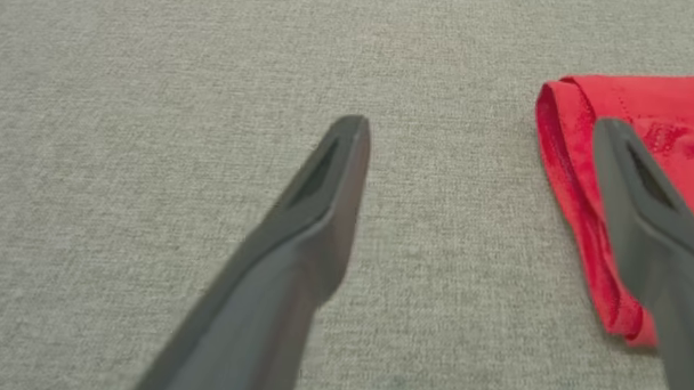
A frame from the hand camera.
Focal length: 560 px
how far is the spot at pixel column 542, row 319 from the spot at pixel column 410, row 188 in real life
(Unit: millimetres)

Around 65 mm.

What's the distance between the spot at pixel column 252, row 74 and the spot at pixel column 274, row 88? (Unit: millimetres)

Looks like 15 mm.

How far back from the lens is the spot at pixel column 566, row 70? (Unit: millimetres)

It's roughly 240 mm from the lens.

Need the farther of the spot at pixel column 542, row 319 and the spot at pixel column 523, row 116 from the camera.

That's the spot at pixel column 523, row 116.

